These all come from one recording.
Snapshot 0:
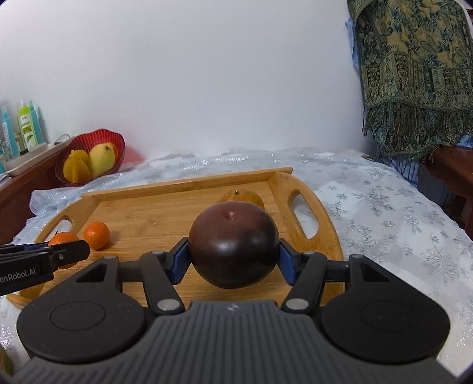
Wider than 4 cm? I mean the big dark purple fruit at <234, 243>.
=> yes
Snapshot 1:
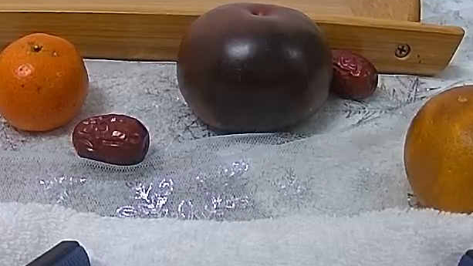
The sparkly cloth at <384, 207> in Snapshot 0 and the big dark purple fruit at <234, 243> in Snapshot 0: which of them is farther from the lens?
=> the sparkly cloth
